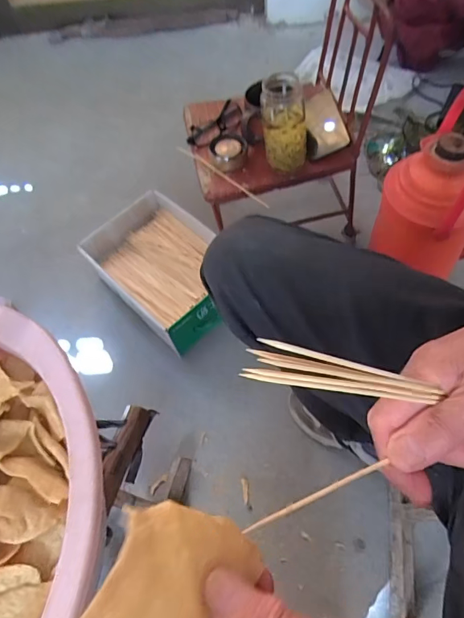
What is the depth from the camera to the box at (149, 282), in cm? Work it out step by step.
Opposite edges: (108, 220), (214, 326)
Physical size across the view ≈ 30.7 cm
Size in pixels = √((214 - 108)² + (326 - 220)²) = 150 px
Focal length ≈ 430 px
Distance = focal length × physical size / size in pixels = 430 × 30.7 / 150 = 88.0 cm
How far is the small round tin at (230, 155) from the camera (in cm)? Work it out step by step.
Opposite edges: (227, 133), (227, 172)
Physical size across the view ≈ 6.8 cm
Size in pixels = 172 - 133 = 39 px
Distance = focal length × physical size / size in pixels = 430 × 6.8 / 39 = 75.0 cm
